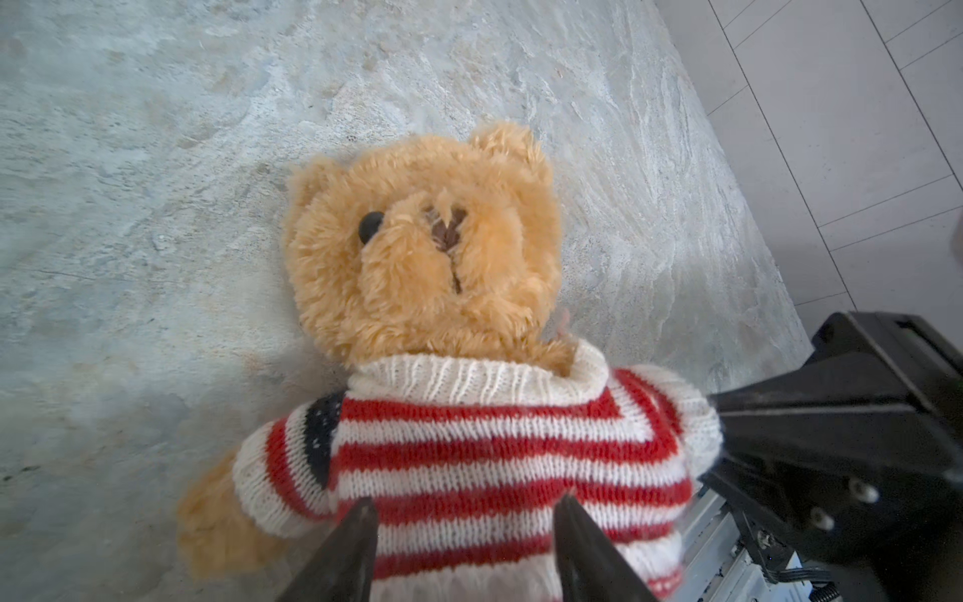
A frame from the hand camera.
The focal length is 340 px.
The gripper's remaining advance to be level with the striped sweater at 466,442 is 30mm.
